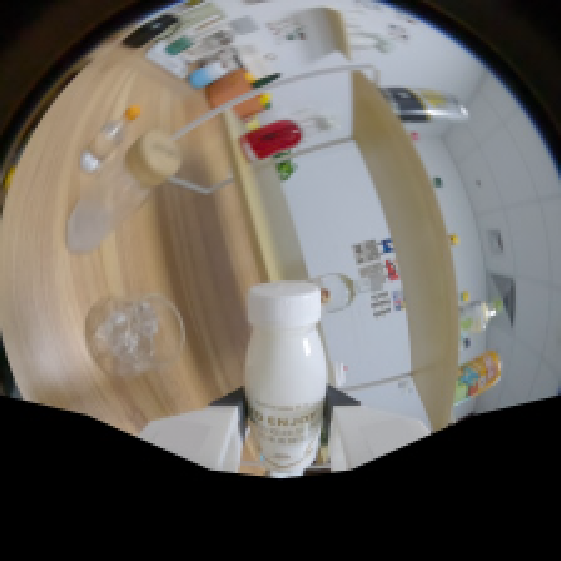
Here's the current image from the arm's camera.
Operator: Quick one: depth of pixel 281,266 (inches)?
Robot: 9.6 inches
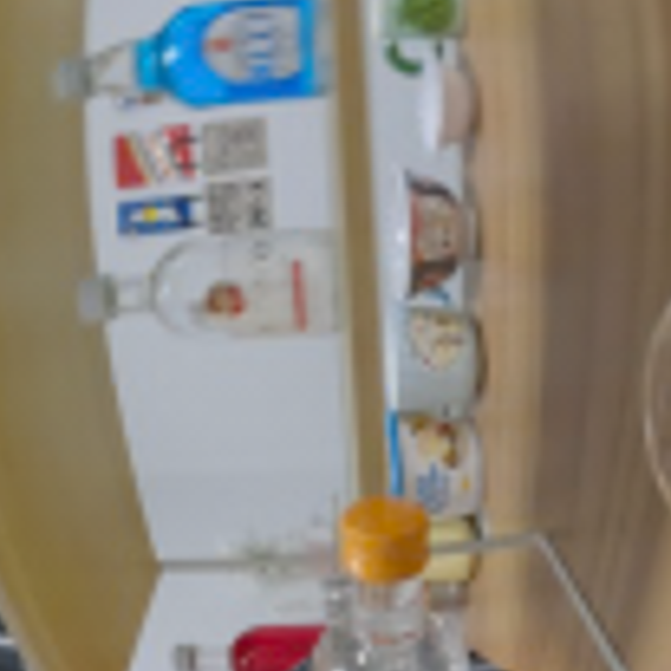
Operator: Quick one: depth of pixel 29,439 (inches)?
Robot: 10.0 inches
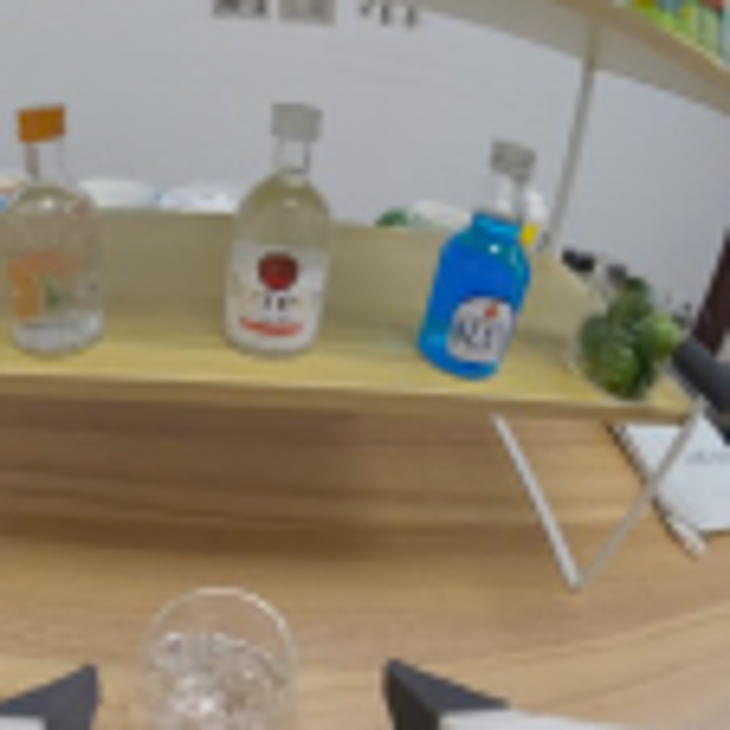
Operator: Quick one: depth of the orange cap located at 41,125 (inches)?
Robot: 6.3 inches
